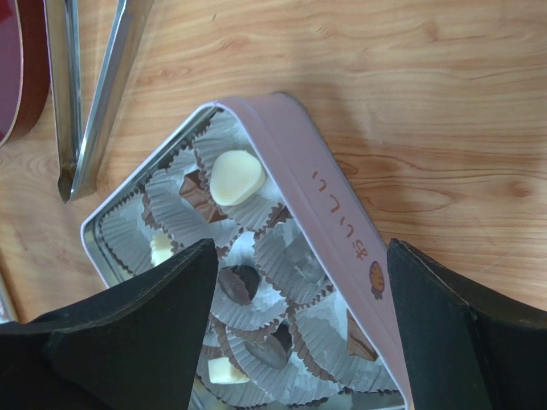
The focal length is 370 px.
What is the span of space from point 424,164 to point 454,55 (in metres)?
0.053

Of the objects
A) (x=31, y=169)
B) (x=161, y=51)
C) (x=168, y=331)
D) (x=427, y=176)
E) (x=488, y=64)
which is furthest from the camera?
(x=31, y=169)

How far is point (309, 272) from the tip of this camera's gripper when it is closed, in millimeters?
74

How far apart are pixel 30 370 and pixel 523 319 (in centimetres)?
8.0

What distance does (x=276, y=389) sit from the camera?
25.8cm

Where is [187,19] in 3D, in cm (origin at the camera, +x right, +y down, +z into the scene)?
(-5.4, -11.7, 23.5)

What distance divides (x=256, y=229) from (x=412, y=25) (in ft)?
0.439

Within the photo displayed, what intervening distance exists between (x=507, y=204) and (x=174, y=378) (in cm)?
16.1

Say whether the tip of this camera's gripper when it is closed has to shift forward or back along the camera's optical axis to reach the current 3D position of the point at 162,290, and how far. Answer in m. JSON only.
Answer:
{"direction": "back", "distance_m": 0.054}

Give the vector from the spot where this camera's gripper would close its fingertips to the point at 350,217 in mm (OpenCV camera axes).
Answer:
(30, -10, 43)

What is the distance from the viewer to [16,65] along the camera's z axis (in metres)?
0.350

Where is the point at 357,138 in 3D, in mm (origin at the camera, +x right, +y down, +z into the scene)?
(46, -37, 199)

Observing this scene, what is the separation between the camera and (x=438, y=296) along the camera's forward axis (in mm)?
87

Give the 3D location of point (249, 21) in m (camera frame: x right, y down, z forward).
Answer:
(-0.014, -0.106, 0.212)

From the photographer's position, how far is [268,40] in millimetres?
209

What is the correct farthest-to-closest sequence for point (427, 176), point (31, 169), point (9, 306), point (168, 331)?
1. point (9, 306)
2. point (31, 169)
3. point (427, 176)
4. point (168, 331)

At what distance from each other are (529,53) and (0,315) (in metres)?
0.711

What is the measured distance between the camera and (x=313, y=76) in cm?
20.1

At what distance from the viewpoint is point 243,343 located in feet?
0.858

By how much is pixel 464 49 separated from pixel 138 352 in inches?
6.78

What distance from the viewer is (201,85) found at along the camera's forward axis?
0.806 ft

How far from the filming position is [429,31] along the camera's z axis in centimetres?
16.3

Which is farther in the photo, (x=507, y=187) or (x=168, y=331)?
(x=507, y=187)

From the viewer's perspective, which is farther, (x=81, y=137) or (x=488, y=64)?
(x=81, y=137)

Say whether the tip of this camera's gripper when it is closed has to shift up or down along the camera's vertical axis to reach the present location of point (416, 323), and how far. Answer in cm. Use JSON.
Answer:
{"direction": "down", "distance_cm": 1.8}

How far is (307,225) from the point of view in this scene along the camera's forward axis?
166mm

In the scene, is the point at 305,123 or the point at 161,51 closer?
the point at 305,123
